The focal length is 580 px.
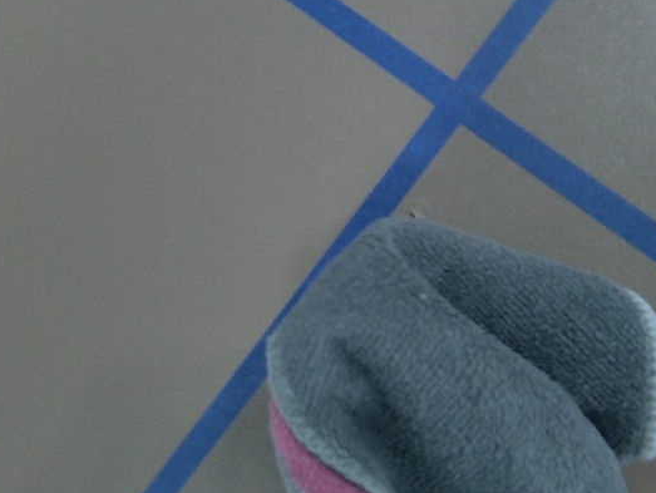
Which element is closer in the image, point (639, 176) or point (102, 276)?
point (639, 176)

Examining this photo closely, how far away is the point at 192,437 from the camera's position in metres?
0.210

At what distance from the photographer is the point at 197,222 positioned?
207 millimetres

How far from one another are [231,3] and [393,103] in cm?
6.8

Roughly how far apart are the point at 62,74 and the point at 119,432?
13.5 cm

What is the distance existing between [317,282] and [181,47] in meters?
0.101

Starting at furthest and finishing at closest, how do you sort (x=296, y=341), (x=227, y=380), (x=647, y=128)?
1. (x=227, y=380)
2. (x=647, y=128)
3. (x=296, y=341)

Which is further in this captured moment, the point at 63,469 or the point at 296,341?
the point at 63,469

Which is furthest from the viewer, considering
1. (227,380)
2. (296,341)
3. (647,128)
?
(227,380)

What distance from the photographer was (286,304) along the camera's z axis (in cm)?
20.2

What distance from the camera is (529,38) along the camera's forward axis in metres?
0.185

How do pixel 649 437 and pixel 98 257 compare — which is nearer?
pixel 649 437

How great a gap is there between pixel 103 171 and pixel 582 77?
0.167m

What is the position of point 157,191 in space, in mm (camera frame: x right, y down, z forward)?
(-62, -20, 209)

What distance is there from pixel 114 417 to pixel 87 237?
0.221ft

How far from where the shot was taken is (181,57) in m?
0.206

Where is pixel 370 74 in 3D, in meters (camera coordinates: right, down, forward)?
(0.014, -0.058, 0.194)

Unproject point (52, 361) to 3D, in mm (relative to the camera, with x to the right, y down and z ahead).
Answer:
(-104, 44, 219)

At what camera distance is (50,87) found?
0.709 feet

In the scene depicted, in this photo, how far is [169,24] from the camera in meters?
0.207

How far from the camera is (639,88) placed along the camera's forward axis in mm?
179

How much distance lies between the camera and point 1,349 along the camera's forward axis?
8.78 inches

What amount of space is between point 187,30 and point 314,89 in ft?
0.168
